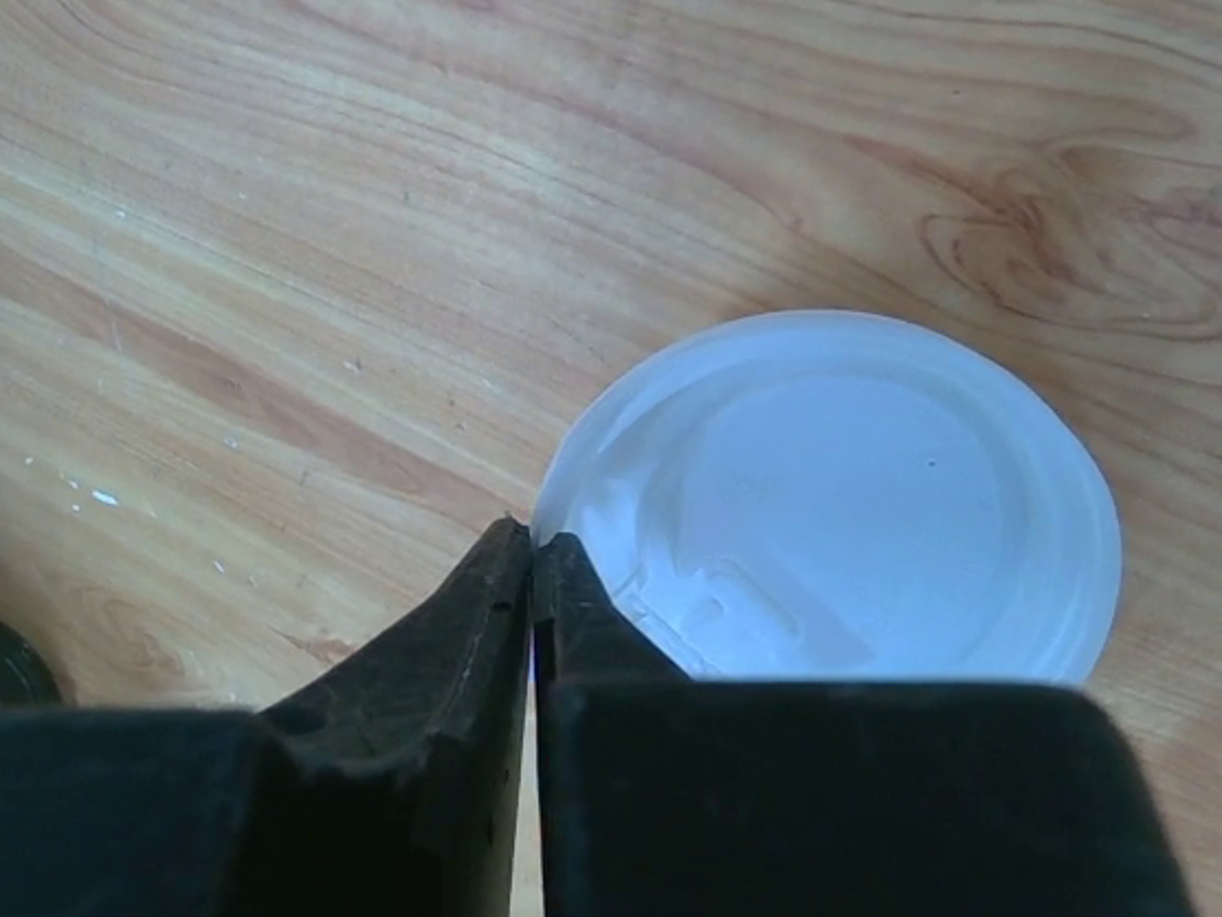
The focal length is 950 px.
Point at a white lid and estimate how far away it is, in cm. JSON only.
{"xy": [829, 495], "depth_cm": 16.1}
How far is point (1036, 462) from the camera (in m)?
0.151
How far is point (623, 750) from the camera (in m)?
0.033
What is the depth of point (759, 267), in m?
0.160
